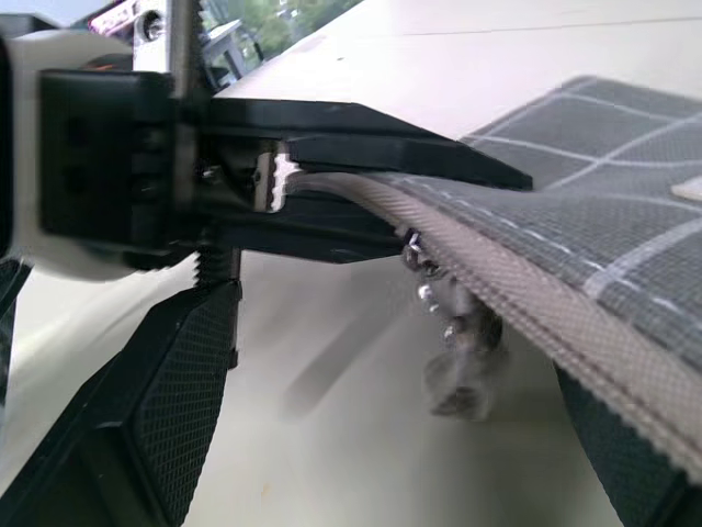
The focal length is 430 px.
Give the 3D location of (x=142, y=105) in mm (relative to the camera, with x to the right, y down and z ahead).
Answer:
(-41, -31, 86)

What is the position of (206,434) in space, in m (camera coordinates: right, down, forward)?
(-0.026, 0.032, 0.080)

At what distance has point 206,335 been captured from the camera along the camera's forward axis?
0.08 metres

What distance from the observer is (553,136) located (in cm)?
11.4

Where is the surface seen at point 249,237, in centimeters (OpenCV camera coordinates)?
(-2.2, -0.6, 10.0)

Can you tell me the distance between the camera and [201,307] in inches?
3.07

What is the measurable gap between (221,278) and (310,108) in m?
0.05

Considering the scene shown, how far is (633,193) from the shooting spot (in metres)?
0.08

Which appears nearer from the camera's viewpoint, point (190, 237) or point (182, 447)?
point (182, 447)

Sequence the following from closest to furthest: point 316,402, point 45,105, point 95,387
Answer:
point 95,387
point 45,105
point 316,402

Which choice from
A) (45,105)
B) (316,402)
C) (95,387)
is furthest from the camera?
(316,402)

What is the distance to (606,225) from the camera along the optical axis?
0.06 metres

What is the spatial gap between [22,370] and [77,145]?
228mm

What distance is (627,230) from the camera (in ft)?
0.20

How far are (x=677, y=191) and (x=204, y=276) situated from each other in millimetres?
101

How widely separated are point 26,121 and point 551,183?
0.355ft

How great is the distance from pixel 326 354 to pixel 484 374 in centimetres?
6.3

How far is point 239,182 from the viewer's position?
0.11 m

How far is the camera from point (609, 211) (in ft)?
0.22

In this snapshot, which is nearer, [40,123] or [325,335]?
[40,123]

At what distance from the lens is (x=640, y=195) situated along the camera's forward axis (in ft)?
0.24
